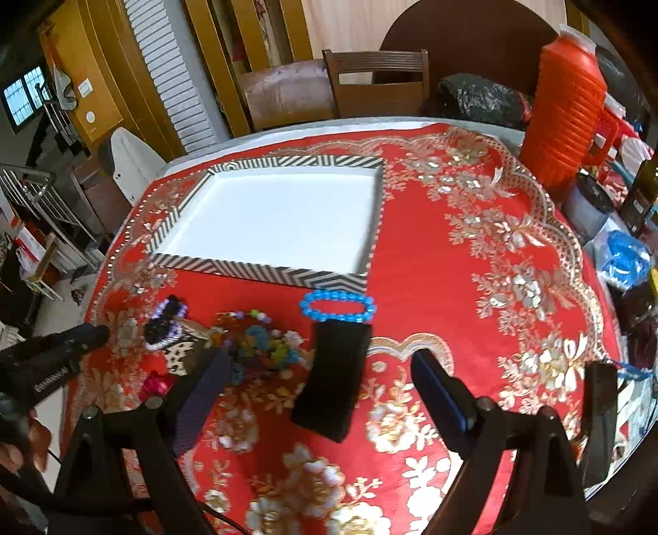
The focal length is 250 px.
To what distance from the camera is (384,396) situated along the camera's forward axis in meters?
0.208

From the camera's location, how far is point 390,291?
26.6 cm

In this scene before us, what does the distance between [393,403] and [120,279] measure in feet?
1.542

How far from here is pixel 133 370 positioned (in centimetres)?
25.6

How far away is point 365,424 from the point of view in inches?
7.73

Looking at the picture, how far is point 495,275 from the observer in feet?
0.824

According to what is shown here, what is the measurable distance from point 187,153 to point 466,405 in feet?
4.553

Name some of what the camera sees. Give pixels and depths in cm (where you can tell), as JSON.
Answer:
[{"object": "small bright window", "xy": [23, 97]}, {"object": "red floral cloth", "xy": [473, 255], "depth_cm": 27.1}, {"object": "orange thermos jug", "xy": [564, 107]}, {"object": "wooden chair", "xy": [376, 80]}, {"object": "round dark tabletop", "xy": [469, 45]}]

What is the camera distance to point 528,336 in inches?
8.00

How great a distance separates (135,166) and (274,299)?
3.020 feet

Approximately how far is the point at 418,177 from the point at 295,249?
0.239m

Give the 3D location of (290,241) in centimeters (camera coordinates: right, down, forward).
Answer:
(-3.5, -5.1, 32.4)

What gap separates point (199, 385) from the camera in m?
0.080

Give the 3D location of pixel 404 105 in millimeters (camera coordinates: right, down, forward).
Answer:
(331, -668, 744)

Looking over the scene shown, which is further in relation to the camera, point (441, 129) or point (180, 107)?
point (180, 107)

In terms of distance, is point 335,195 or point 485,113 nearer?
point 335,195

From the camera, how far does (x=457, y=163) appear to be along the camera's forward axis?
379 mm

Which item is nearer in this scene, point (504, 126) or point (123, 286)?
point (123, 286)
